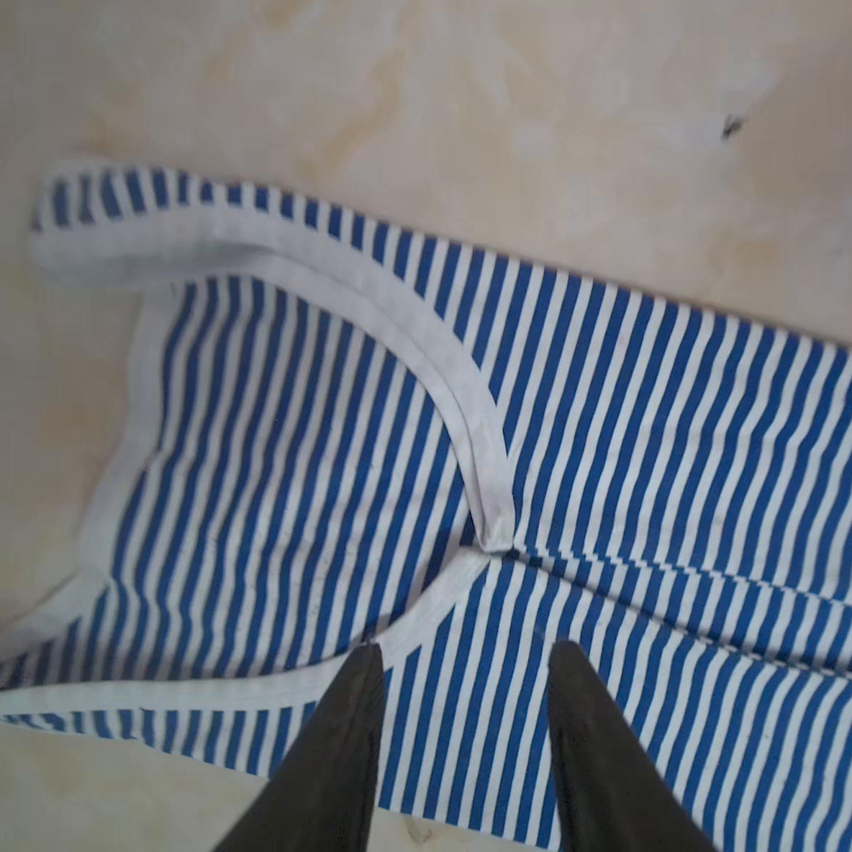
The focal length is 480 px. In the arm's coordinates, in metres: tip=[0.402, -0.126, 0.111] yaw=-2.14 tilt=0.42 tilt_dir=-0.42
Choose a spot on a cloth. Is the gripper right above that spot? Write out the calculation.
Cloth: at (463, 454)
Where the gripper would land: (467, 522)
Gap right in the image ≈ -0.001 m
Gap up in the image ≈ 0.026 m
Image right, in the arm's axes = (cos(yaw), sin(yaw)) = (cos(-2.14), sin(-2.14)) = (-0.539, -0.842)
Image up, in the arm's axes = (-sin(yaw), cos(yaw)) = (0.842, -0.539)
Move = gap right * image right + gap up * image up = -0.001 * (-0.539, -0.842) + 0.026 * (0.842, -0.539) = (0.022, -0.013) m
Target = tip + move = (0.402, -0.126) + (0.022, -0.013) = (0.424, -0.139) m
Length of the move = sqrt(0.022^2 + (-0.013)^2) = 0.026 m
Lined up (within 0.02 m)? 0.026 >= 0.02, so no
